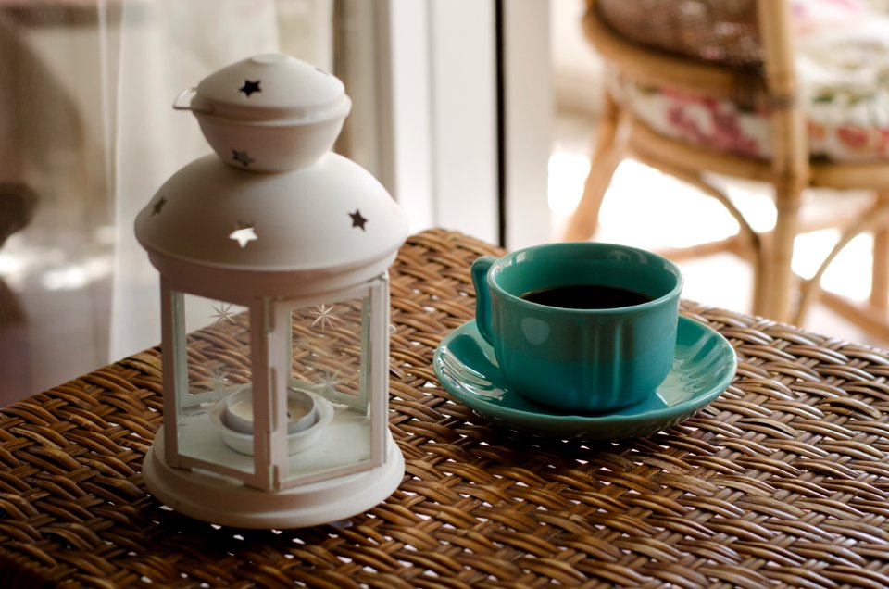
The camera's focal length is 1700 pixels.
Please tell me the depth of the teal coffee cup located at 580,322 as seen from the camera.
~0.810 m
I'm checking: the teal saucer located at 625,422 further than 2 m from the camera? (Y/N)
N
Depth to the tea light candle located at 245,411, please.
~0.792 m
